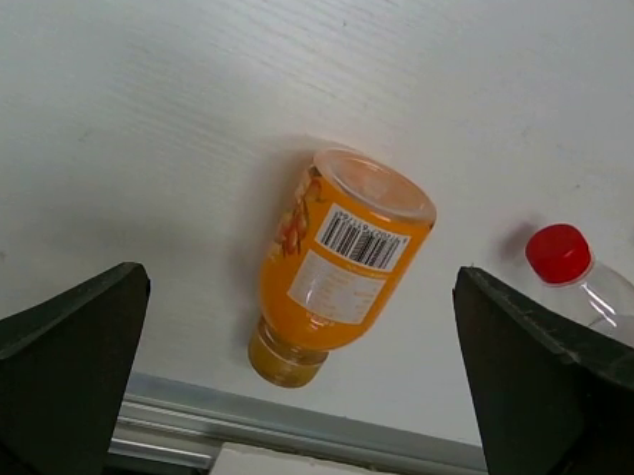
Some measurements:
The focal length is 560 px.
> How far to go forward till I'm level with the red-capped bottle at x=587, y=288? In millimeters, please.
85 millimeters
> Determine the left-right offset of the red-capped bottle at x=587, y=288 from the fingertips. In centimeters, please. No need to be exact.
16 centimeters right
